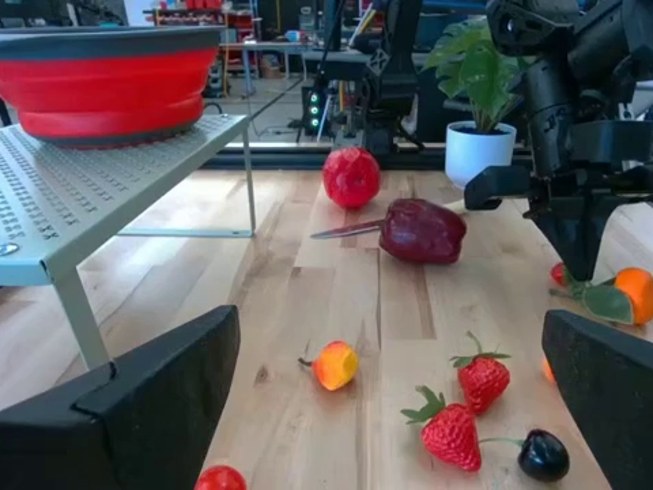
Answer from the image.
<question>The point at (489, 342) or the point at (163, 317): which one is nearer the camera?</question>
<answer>point at (489, 342)</answer>
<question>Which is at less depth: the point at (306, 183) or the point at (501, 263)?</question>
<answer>point at (501, 263)</answer>
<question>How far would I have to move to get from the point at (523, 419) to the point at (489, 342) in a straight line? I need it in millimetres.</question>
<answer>77</answer>
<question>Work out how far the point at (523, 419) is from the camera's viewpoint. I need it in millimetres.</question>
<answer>269</answer>
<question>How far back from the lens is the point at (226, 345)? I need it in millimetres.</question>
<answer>99</answer>
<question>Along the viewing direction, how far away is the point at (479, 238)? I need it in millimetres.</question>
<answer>503</answer>
